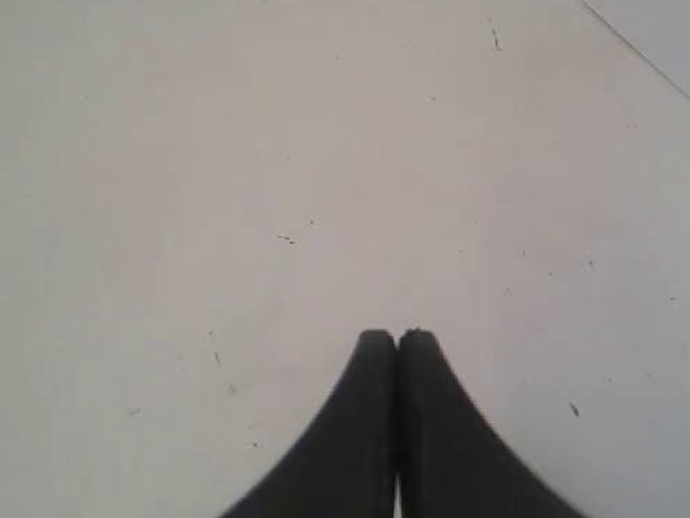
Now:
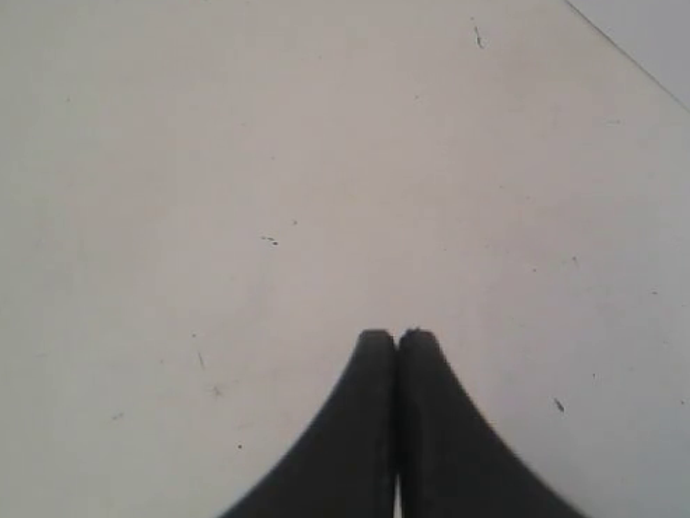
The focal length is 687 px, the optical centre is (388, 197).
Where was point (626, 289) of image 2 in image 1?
[641, 293]
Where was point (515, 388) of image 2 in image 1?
[529, 391]
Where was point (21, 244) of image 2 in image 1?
[39, 240]
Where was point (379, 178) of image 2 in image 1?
[394, 179]
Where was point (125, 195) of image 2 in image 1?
[141, 193]
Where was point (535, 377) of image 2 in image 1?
[548, 380]
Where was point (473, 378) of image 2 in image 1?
[487, 381]
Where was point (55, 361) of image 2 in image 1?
[71, 357]
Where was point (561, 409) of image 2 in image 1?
[577, 413]
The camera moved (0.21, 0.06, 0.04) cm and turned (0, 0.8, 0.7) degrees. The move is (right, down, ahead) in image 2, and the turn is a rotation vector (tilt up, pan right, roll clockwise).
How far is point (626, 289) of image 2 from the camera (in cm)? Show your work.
Same point in image 1: (641, 293)
Lens distortion: small
Without the rotation = (641, 293) rotated by (0, -0.8, -0.7) degrees = (631, 289)
Shift in x = 631 - 626 = 5 px, too small to triangulate
Estimated depth: about 30.4 cm
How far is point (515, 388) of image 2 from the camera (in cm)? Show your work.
Same point in image 1: (529, 391)
Lens distortion: small
Without the rotation = (529, 391) rotated by (0, -0.8, -0.7) degrees = (521, 389)
Shift in x = 521 - 515 = 6 px, too small to triangulate
Estimated depth: about 26.5 cm
